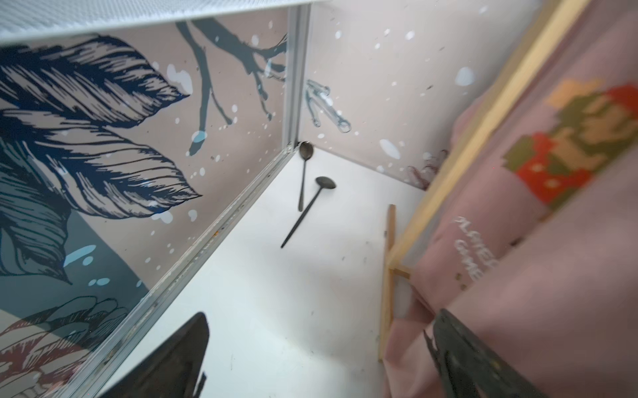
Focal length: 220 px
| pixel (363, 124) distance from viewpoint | 57.7 cm |
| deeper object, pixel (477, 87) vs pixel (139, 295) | Pixel (477, 87) |
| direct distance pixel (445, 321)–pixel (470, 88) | 51.5 cm |
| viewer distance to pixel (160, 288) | 36.0 cm |
